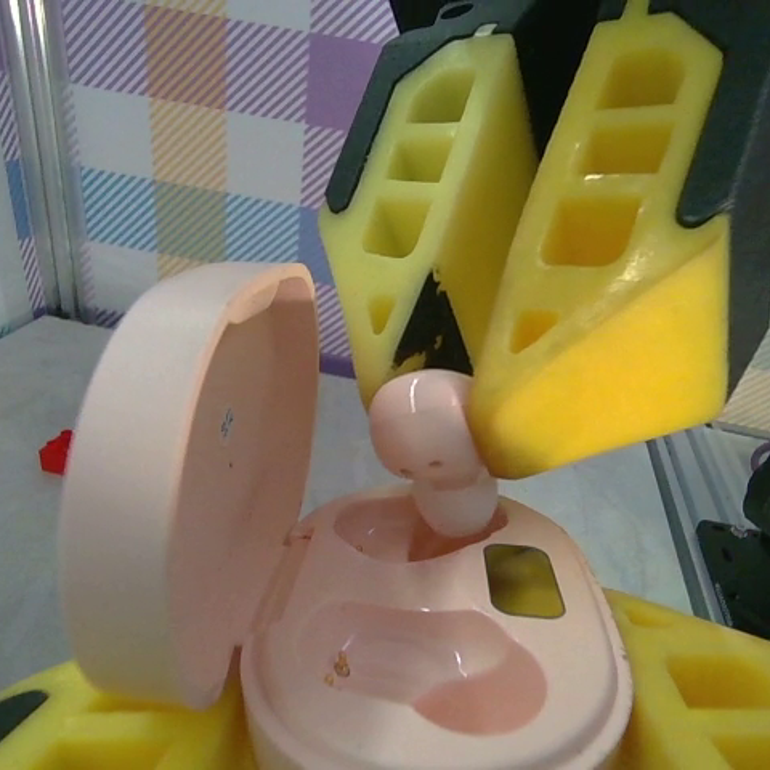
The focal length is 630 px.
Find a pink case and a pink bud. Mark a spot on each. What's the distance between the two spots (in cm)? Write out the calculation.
Pink case: pixel (440, 674), depth ≈ 6.4 cm
Pink bud: pixel (432, 443), depth ≈ 7.4 cm
Offset across the image ≈ 2.3 cm
Depth offset = 7.4 - 6.4 = 1.0 cm
Total distance = √(offset across the image² + depth offset²) = √(2.3² + 1.0²) = 2.5 cm
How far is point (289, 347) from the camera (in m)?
0.089
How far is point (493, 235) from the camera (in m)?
0.098
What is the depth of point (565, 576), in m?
0.076
